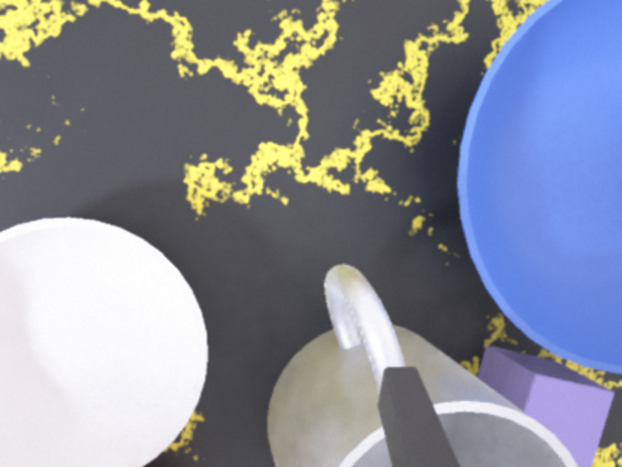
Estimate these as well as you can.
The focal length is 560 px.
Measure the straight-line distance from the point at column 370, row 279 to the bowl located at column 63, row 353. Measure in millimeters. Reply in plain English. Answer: Straight-line distance, the point at column 370, row 279 to the bowl located at column 63, row 353: 132 mm.
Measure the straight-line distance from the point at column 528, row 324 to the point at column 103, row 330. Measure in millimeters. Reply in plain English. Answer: Straight-line distance, the point at column 528, row 324 to the point at column 103, row 330: 166 mm.
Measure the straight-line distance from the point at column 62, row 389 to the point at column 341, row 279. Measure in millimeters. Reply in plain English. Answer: Straight-line distance, the point at column 62, row 389 to the point at column 341, row 279: 126 mm.
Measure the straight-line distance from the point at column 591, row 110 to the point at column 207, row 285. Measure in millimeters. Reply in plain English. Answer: Straight-line distance, the point at column 591, row 110 to the point at column 207, row 285: 182 mm.
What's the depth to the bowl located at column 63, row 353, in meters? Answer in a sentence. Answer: Relative to the camera, the bowl located at column 63, row 353 sits at a depth of 0.220 m.
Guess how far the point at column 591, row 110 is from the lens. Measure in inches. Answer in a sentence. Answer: The camera sees the point at column 591, row 110 at a depth of 10.1 in.
